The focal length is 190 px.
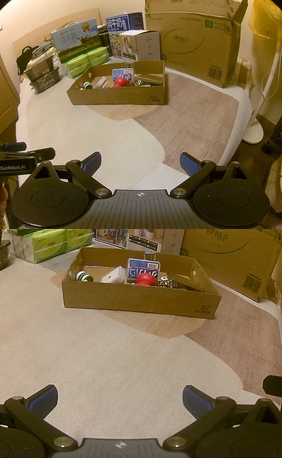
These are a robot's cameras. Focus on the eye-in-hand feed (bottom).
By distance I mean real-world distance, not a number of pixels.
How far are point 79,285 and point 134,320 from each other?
0.412 ft

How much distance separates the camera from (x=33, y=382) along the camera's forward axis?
0.25m

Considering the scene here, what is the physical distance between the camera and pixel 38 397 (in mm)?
99

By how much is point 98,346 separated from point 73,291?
0.12 m

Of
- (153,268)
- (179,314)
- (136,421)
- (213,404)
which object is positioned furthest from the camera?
(153,268)

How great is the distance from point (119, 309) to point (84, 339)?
105 mm

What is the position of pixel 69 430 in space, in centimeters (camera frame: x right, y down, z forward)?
(-8.8, 11.1, 21.2)

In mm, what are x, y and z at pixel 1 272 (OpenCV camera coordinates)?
(-426, -222, 449)

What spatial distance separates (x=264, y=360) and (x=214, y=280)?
0.33 metres

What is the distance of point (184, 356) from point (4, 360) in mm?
307

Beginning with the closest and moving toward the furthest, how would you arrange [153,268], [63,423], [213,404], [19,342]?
[213,404] < [63,423] < [19,342] < [153,268]

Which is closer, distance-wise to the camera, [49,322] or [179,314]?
[49,322]

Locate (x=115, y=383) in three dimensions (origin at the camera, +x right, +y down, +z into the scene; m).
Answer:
(-0.036, 0.059, 0.273)

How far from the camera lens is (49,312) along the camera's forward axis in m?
0.35

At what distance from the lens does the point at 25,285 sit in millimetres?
413

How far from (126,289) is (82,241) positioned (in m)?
0.42

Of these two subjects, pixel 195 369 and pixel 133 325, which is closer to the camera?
pixel 195 369

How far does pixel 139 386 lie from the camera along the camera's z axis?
0.28m

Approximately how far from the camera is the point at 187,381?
29.6 centimetres

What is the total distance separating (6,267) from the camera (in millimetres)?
476

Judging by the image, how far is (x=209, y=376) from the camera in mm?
309

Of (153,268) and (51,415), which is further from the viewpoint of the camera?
(153,268)

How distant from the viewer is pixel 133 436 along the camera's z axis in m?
0.22
